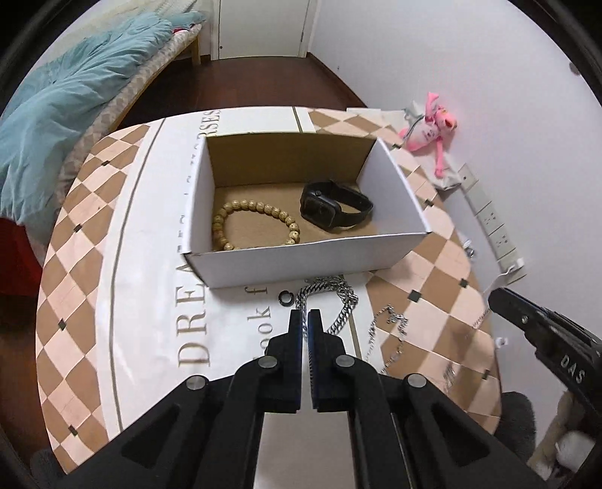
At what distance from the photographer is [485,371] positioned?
0.182 meters

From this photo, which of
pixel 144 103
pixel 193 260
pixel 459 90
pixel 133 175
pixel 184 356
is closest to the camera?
pixel 193 260

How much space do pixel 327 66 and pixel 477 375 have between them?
207.0 centimetres

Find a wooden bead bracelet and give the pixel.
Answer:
(263, 207)

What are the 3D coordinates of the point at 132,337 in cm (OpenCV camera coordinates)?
(-14.9, 7.2, 15.2)

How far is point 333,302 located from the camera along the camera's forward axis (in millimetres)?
198

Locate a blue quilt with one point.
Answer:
(57,113)

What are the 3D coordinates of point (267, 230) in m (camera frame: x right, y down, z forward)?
(-0.033, -0.024, 0.218)

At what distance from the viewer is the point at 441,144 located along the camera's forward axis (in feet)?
2.176

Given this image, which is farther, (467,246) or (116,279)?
(467,246)

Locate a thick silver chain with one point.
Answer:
(348, 301)

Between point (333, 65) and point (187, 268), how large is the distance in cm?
187.4

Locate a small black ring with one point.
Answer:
[286,298]

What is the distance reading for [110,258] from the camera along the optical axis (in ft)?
0.583

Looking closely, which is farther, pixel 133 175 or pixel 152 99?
pixel 152 99

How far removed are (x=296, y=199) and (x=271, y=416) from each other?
208 millimetres

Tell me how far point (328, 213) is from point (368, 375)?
164 mm

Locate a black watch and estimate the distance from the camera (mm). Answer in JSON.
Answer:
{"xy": [327, 211], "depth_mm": 207}

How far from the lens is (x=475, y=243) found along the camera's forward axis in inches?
25.69

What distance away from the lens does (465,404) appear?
0.164 meters

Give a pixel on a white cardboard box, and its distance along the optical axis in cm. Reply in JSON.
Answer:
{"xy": [309, 263], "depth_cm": 17.0}

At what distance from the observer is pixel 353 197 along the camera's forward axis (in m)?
0.237

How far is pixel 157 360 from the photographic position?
15.0 cm
